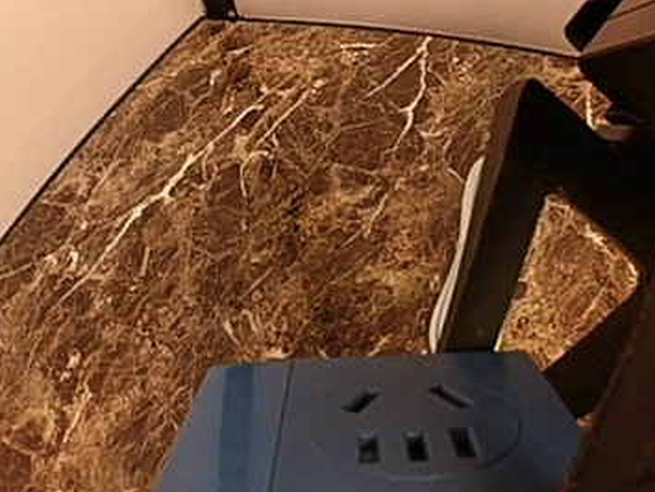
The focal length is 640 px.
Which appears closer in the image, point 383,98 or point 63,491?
point 63,491

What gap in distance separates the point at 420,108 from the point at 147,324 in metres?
0.302

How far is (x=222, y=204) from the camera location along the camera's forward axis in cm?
53.2

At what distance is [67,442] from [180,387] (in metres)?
0.095

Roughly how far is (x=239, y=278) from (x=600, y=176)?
1.256ft

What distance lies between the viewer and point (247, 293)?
18.34 inches

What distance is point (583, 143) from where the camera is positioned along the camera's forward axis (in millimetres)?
112

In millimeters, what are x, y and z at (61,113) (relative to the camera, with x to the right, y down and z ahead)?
(-287, -147, 641)

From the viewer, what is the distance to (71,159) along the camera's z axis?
0.627 metres

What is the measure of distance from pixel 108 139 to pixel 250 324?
0.304 metres

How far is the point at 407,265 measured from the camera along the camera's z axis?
1.489 ft

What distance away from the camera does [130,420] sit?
0.414 meters

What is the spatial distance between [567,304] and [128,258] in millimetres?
346

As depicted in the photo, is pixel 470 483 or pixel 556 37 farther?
pixel 556 37

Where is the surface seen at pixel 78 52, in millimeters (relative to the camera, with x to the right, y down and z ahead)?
(-273, -216, 643)

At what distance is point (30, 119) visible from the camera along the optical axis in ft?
1.983

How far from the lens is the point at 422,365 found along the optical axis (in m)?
0.104

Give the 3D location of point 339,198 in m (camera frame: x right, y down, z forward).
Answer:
(0.009, -0.038, 0.509)

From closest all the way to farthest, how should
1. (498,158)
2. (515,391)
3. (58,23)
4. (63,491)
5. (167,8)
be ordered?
(515,391) → (498,158) → (63,491) → (58,23) → (167,8)

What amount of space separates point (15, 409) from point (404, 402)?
0.441 metres

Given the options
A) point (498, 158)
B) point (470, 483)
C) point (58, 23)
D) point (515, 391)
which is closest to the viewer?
point (470, 483)

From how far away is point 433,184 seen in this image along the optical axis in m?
0.501

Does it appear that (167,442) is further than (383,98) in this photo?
No
